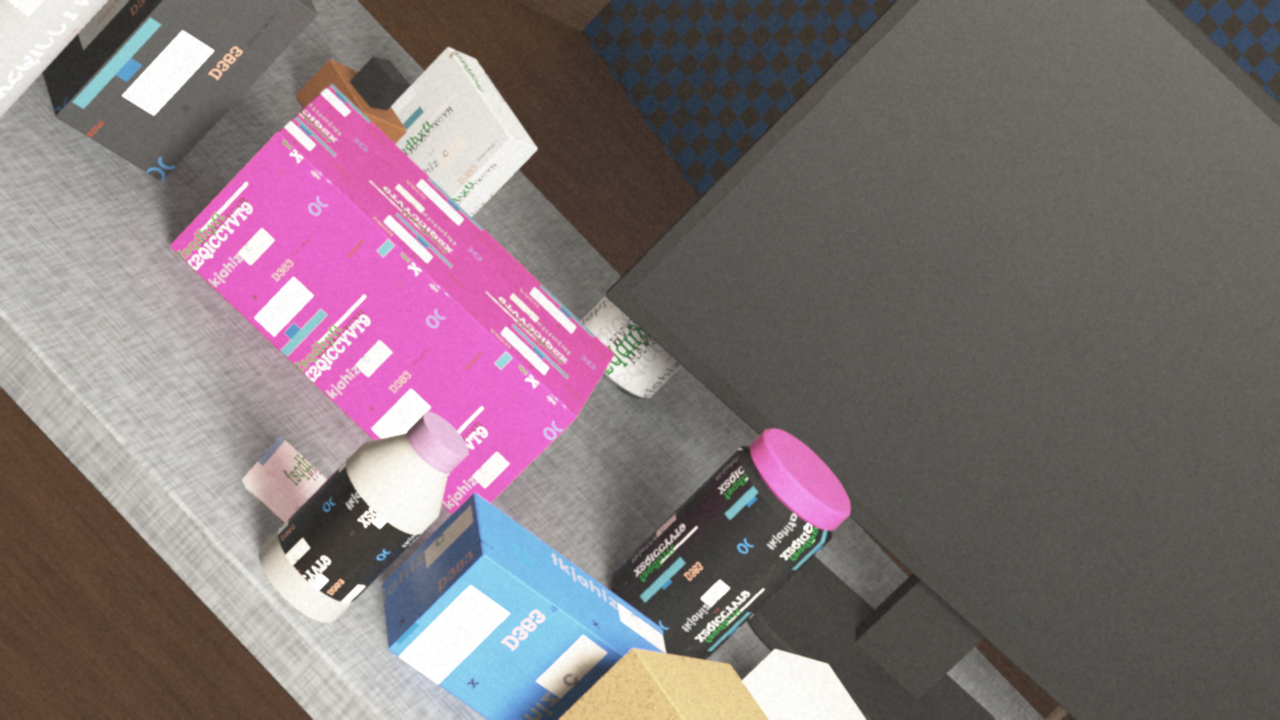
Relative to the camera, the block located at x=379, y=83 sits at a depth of 2.8 metres.
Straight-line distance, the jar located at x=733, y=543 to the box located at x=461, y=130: 0.4 metres.
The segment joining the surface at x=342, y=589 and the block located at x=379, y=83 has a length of 0.6 metres.
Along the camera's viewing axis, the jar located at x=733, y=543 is 2.5 metres out.
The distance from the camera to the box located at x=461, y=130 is 2.8 metres.
